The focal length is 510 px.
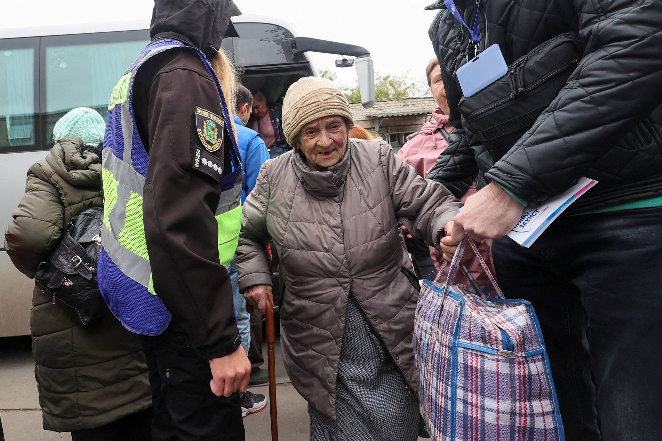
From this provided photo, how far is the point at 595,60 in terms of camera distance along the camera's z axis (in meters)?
1.15

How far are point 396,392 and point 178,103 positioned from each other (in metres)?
1.30

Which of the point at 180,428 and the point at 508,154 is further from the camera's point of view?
the point at 180,428

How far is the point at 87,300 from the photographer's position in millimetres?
2242

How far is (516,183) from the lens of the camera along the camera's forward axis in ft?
4.08

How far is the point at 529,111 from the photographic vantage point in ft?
4.39

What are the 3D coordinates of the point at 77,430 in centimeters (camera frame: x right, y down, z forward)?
(-119, 98, 239)

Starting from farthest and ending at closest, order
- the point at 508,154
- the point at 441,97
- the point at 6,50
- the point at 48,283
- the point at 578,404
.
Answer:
the point at 6,50, the point at 441,97, the point at 48,283, the point at 578,404, the point at 508,154

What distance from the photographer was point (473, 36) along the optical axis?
4.84 ft

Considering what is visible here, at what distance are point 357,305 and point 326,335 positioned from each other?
0.16 m

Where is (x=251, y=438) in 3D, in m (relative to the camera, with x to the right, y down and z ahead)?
(-0.49, 1.34, 3.13)

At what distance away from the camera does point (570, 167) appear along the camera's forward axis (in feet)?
3.90

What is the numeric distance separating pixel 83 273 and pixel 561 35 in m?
2.05

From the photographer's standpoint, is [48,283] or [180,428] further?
[48,283]

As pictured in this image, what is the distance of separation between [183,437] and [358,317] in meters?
0.72

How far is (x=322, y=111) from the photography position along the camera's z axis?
1.91 metres

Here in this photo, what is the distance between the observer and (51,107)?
180 inches

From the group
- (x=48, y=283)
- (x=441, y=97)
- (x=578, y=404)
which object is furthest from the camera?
(x=441, y=97)

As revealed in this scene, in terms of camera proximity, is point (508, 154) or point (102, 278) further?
point (102, 278)

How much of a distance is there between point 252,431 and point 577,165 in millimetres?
2723

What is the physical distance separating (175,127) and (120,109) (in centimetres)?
32

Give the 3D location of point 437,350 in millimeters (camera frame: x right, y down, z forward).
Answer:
(296, 361, 1420)

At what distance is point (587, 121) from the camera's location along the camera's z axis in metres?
1.15
